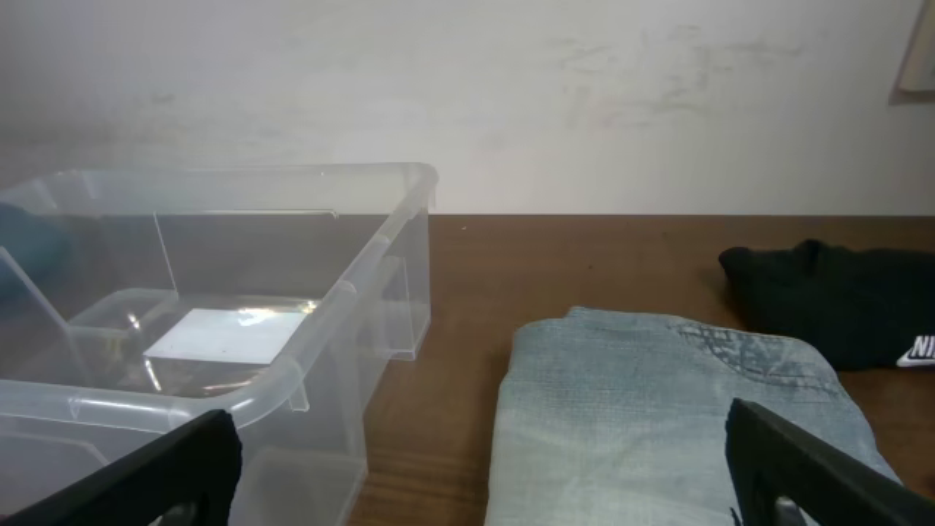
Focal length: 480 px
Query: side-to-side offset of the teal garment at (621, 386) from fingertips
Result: right: 90 mm
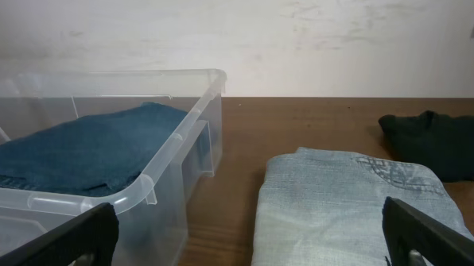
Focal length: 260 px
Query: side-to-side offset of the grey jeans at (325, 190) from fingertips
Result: right: 90 mm
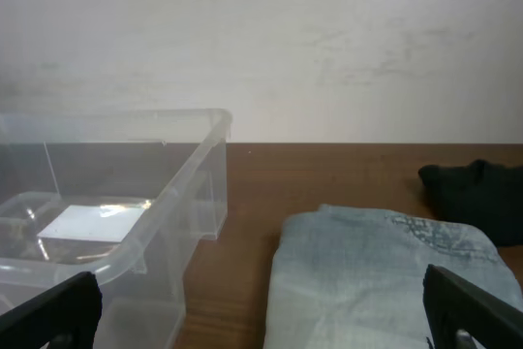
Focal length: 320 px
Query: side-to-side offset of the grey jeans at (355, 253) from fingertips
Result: right: 92 mm
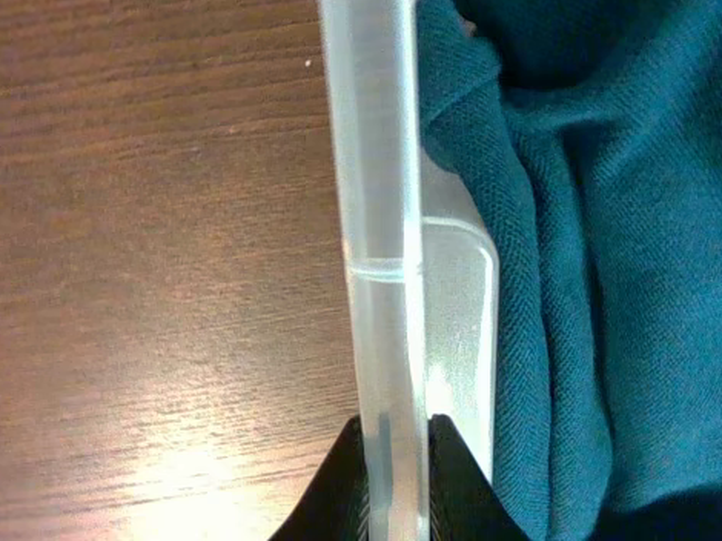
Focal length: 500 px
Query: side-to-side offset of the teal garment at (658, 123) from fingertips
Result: right: 79 mm
